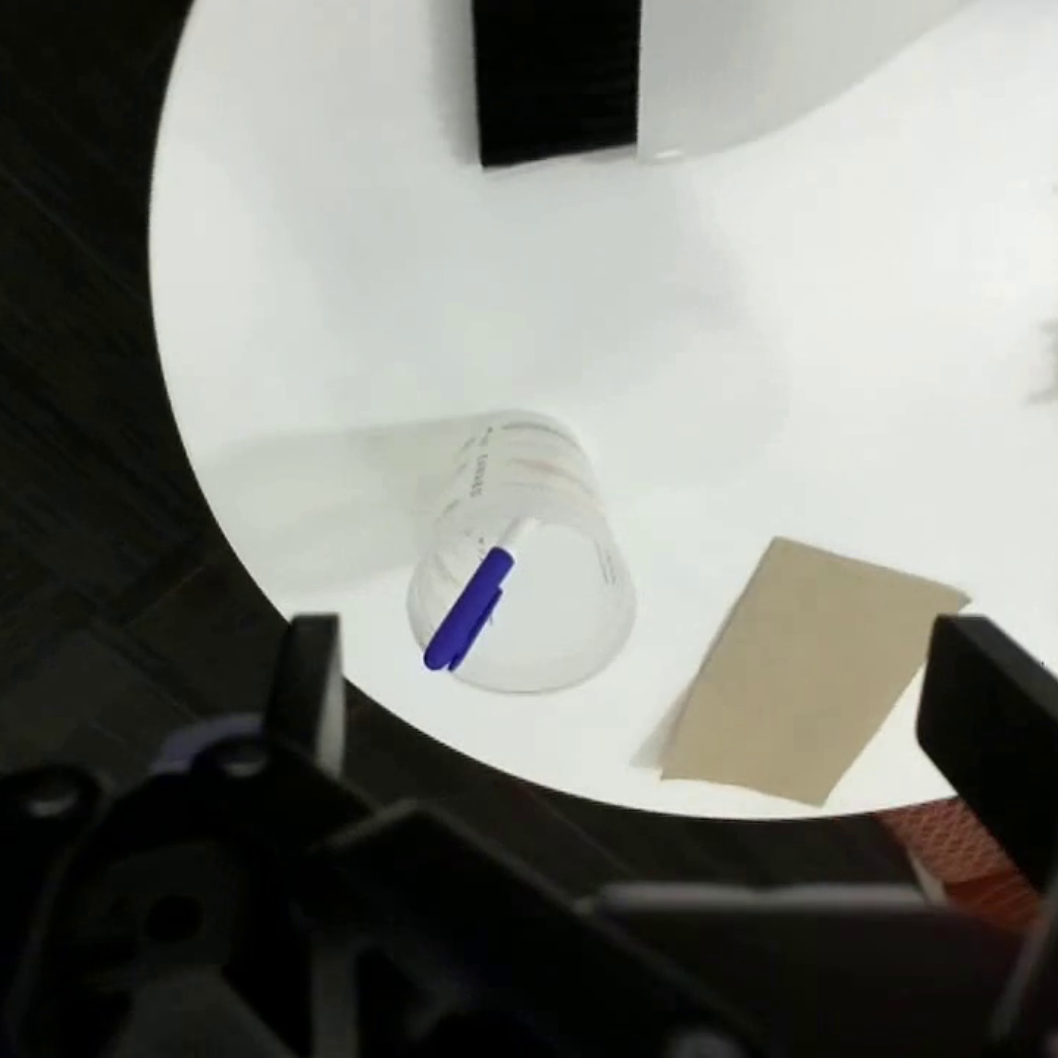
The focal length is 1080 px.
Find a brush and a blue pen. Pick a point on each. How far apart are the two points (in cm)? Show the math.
Brush: at (559, 74), depth ≈ 41.2 cm
Blue pen: at (472, 609), depth ≈ 43.4 cm
Offset in the image plane ≈ 20.8 cm
Depth offset = 43.4 − 41.2 = 2.2 cm
Total distance = √(offset in the image plane² + depth offset²) = √(20.8² + 2.2²) = 20.9 cm
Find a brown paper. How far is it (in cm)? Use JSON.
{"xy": [813, 678], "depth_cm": 57.7}
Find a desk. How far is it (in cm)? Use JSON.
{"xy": [798, 369], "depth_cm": 48.5}
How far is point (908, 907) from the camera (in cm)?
9.6
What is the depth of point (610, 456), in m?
0.514
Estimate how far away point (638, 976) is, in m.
0.076
